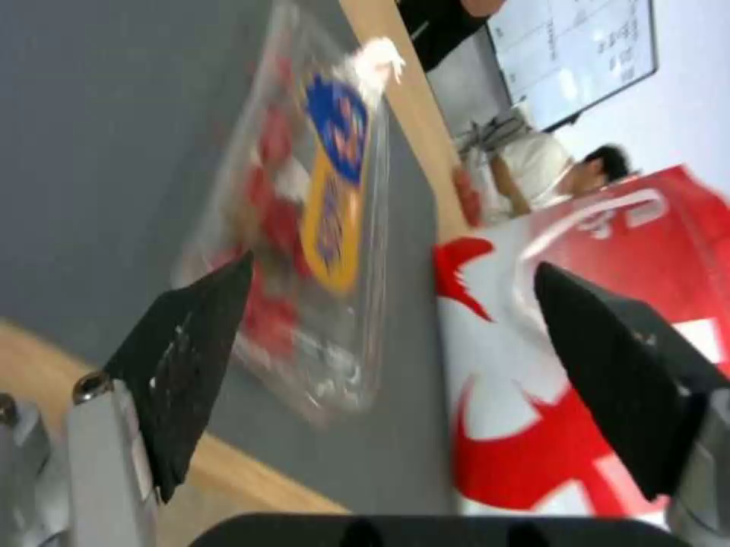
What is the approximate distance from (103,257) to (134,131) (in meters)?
0.052

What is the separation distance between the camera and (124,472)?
2.38 inches

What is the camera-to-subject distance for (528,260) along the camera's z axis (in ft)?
1.207

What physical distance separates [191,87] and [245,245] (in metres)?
0.073

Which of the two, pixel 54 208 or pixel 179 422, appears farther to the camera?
pixel 54 208

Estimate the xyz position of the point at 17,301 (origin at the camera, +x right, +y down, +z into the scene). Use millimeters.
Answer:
(-117, 6, 124)

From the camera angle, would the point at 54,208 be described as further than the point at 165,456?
Yes

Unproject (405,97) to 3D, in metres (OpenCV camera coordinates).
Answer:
(0.066, -0.217, 0.595)

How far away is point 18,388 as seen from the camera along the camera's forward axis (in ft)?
0.394

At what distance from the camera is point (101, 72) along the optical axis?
0.166m

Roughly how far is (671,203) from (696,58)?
308.5 centimetres

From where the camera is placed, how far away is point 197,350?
0.090 m

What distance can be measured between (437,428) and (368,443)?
0.143 metres

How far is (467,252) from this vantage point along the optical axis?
0.482 meters

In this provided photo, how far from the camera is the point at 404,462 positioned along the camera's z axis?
321mm

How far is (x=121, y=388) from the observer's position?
0.234 feet
